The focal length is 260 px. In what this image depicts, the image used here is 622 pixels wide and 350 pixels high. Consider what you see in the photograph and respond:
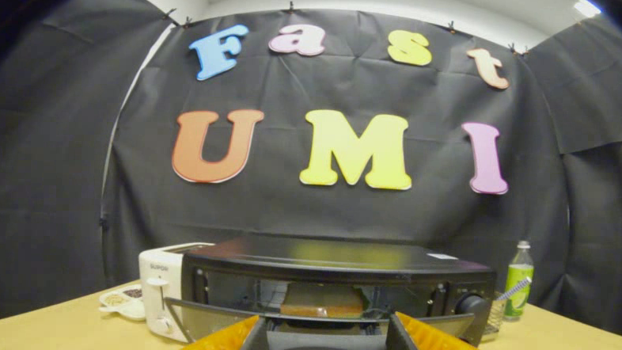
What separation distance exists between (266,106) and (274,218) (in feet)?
1.432

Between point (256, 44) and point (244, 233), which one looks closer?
point (244, 233)

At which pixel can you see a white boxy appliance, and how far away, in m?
(159, 289), 0.294 m

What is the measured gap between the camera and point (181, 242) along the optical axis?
0.692m

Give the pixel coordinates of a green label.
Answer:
(515, 277)

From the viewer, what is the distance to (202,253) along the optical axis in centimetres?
22.5

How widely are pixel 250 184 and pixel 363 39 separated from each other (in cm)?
82.9

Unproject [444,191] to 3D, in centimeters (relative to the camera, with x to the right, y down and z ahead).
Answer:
(40.3, 4.1, 71.5)

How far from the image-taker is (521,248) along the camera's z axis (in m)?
0.393

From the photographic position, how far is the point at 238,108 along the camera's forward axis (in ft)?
2.800

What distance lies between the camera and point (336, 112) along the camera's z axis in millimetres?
838

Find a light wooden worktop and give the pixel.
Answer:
[53,336]

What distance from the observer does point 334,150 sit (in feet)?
2.578

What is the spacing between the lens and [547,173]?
707 mm

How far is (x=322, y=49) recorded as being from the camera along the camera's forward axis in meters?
0.936

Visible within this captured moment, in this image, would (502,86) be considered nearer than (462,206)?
No

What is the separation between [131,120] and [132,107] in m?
0.080

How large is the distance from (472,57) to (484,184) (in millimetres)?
736

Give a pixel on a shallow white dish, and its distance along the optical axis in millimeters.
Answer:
[122,302], 360 millimeters

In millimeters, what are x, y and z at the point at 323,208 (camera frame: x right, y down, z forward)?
(34, 108, 722)
